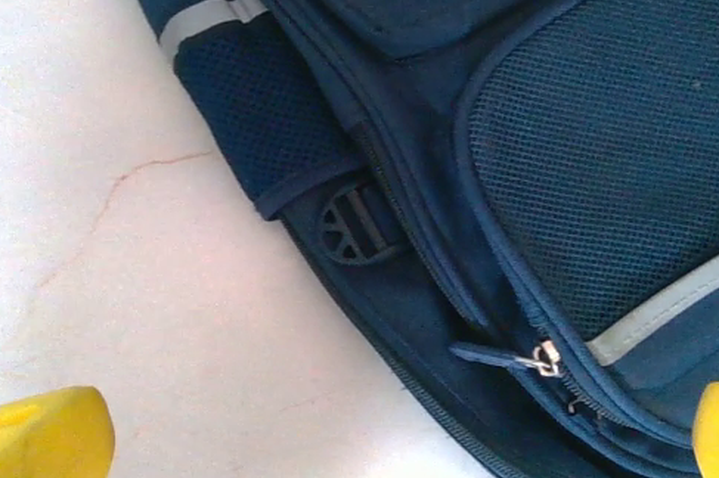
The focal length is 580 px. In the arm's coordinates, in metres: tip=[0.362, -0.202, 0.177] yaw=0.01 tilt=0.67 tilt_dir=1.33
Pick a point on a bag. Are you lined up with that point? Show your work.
Bag: at (541, 101)
Spot straight below the gripper: (330, 356)
Offset right in the image ~ 0.064 m
Offset up in the image ~ 0.085 m
Image right, in the arm's axes = (cos(yaw), sin(yaw)) = (cos(0.01), sin(0.01)) = (1.000, 0.010)
Image up, in the arm's axes = (-sin(yaw), cos(yaw)) = (-0.010, 1.000)
Move = offset right * image right + offset up * image up = 0.064 * (1.000, 0.010) + 0.085 * (-0.010, 1.000) = (0.063, 0.086) m
Goal = tip + move = (0.362, -0.202) + (0.063, 0.086) = (0.425, -0.116) m
Distance to move = sqrt(0.063**2 + 0.086**2) = 0.107 m
Lined up (within 0.02 m)? 0.107 >= 0.02, so no
